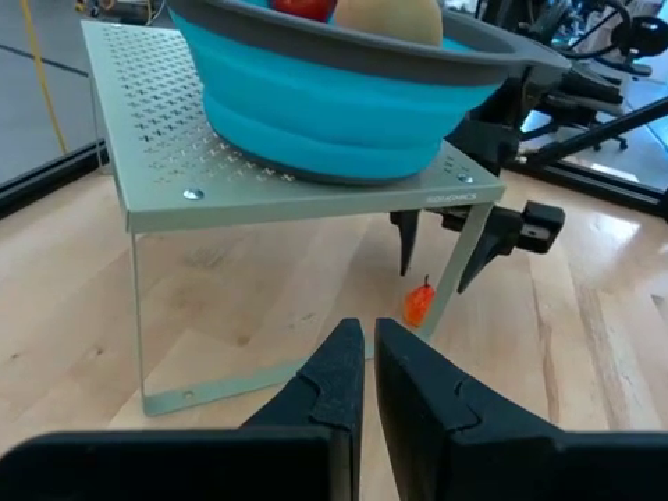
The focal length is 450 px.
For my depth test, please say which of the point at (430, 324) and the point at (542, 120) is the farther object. The point at (542, 120)
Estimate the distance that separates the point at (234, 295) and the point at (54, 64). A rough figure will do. 137 in
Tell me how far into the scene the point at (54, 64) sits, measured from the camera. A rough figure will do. 119 in
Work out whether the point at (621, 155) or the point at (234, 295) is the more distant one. The point at (621, 155)
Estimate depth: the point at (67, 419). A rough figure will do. 10 in
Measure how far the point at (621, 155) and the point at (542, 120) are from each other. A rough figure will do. 136 in
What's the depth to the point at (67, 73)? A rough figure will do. 117 in
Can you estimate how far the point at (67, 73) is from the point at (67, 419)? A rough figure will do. 135 in
